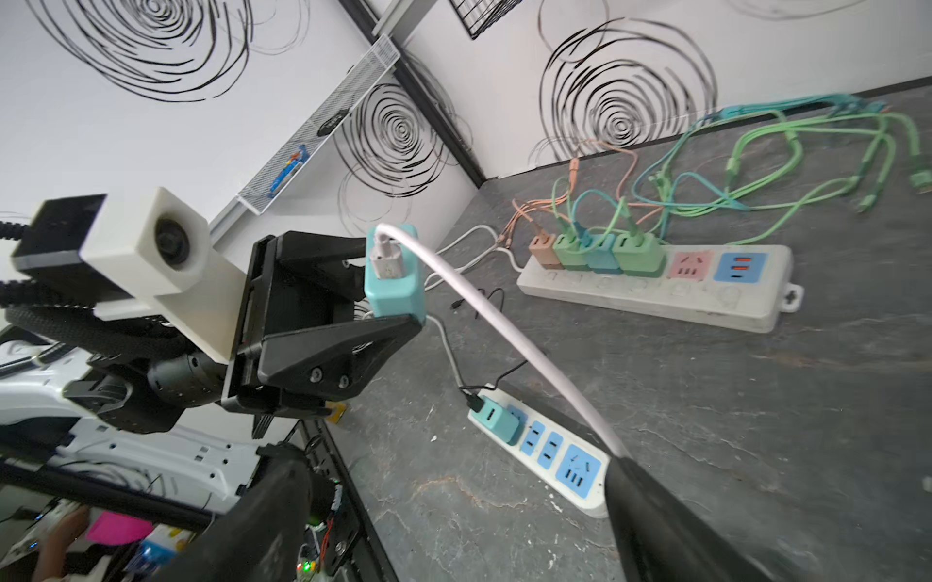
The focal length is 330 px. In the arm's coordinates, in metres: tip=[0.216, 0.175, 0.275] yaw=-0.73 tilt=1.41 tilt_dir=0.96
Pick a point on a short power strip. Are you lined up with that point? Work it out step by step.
Short power strip: pixel (559, 463)
Where the gripper would land, going straight down: below the image
Error right in the image ≈ -0.054 m
Error up in the image ≈ 0.107 m
Image right, in the arm's axes = (cos(yaw), sin(yaw)) = (cos(-0.73), sin(-0.73)) = (0.745, -0.667)
Image up, in the arm's axes = (-sin(yaw), cos(yaw)) = (0.667, 0.745)
Move = error right * image right + error up * image up = -0.054 * (0.745, -0.667) + 0.107 * (0.667, 0.745) = (0.031, 0.116) m
Target = tip + move = (0.216, 0.175) + (0.031, 0.116) = (0.247, 0.291) m
Length of the move = sqrt(0.031^2 + 0.116^2) = 0.120 m
Lined up (within 0.02 m)? 0.120 >= 0.02, so no
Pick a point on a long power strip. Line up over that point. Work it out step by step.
Long power strip: pixel (656, 297)
Where the gripper would land, going straight down: below the image
Error right in the image ≈ 0.098 m
Error up in the image ≈ 0.227 m
Image right, in the arm's axes = (cos(yaw), sin(yaw)) = (cos(-0.73), sin(-0.73)) = (0.745, -0.667)
Image up, in the arm's axes = (-sin(yaw), cos(yaw)) = (0.667, 0.745)
Move = error right * image right + error up * image up = 0.098 * (0.745, -0.667) + 0.227 * (0.667, 0.745) = (0.224, 0.104) m
Target = tip + move = (0.216, 0.175) + (0.224, 0.104) = (0.440, 0.279) m
Length of the move = sqrt(0.224^2 + 0.104^2) = 0.247 m
Already lined up (within 0.02 m)? 0.247 >= 0.02, so no
